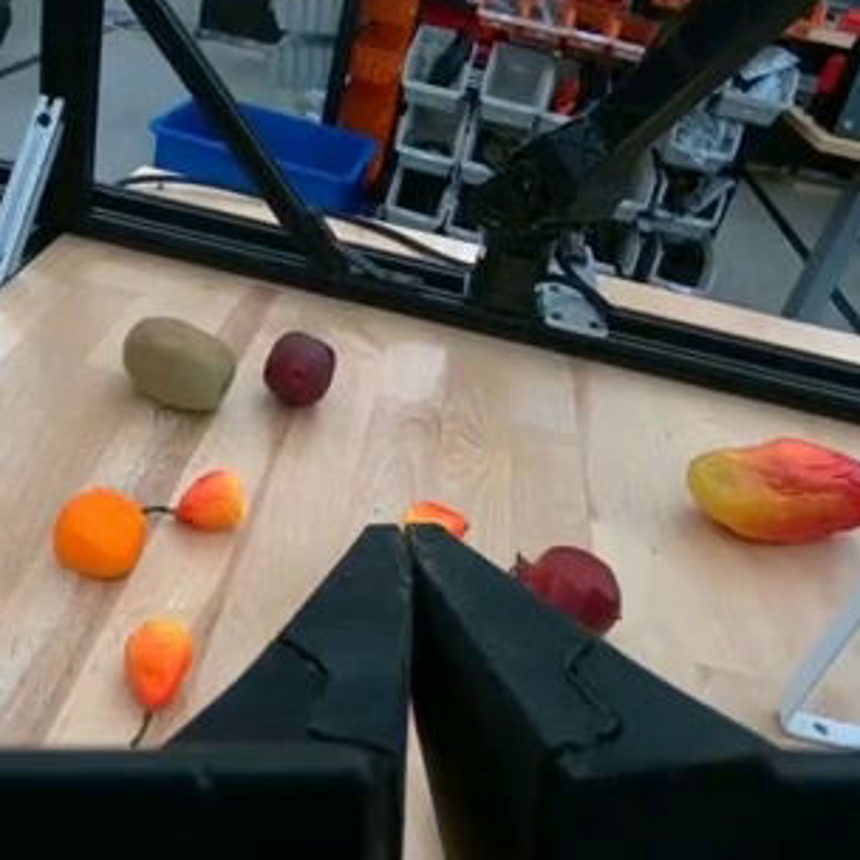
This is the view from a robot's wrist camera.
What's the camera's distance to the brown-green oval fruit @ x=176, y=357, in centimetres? Its depth is about 54.8 cm.
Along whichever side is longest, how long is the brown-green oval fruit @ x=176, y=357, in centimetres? About 7.0 cm, I think.
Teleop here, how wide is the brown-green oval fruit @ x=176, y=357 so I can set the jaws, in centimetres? I'd put it at 4.8 cm.
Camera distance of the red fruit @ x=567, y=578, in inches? That's 17.4 in.
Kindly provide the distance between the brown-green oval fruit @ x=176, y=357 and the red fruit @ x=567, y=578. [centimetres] approx 25.6 cm
